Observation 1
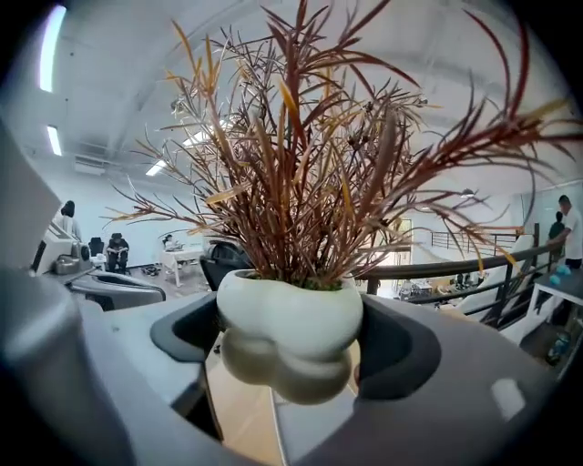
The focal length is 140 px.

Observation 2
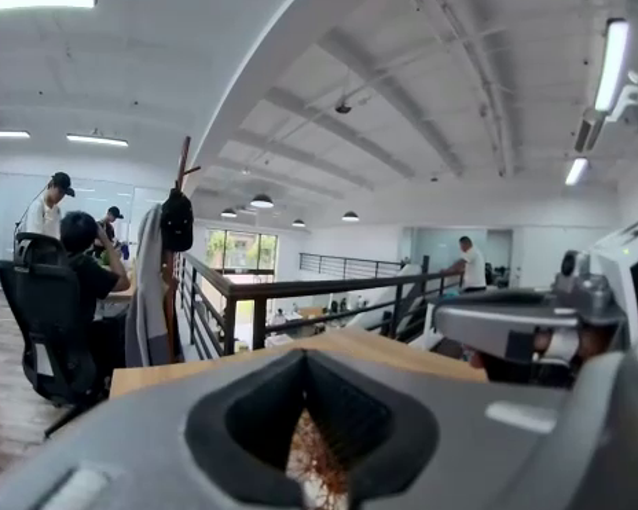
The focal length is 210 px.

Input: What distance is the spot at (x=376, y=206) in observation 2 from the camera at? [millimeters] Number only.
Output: 6327
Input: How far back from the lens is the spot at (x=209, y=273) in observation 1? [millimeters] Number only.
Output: 978
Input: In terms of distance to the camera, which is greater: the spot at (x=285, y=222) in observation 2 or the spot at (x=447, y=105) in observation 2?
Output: spot at (x=285, y=222) in observation 2
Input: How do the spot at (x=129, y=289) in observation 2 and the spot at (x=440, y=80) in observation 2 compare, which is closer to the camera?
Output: spot at (x=129, y=289) in observation 2
